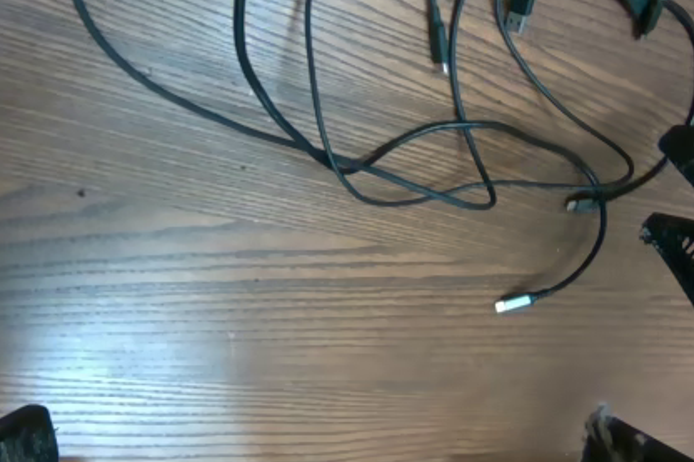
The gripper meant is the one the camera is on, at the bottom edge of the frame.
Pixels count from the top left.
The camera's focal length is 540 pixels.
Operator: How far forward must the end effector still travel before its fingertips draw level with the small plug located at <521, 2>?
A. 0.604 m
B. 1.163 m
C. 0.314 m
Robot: C
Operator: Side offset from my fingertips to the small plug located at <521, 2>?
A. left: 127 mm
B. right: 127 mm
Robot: B
